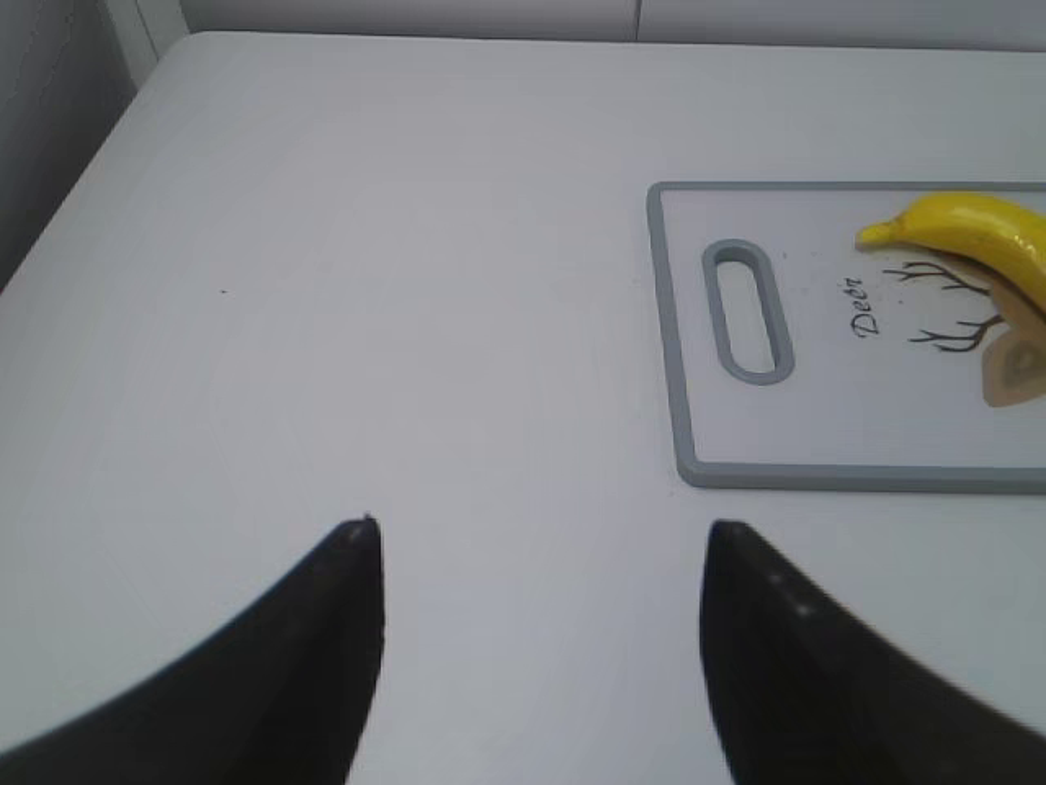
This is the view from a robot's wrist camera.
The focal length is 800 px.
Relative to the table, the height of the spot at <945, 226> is 2.7 cm.
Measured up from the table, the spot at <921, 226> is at 2.4 cm.
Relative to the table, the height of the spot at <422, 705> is 0.0 cm.
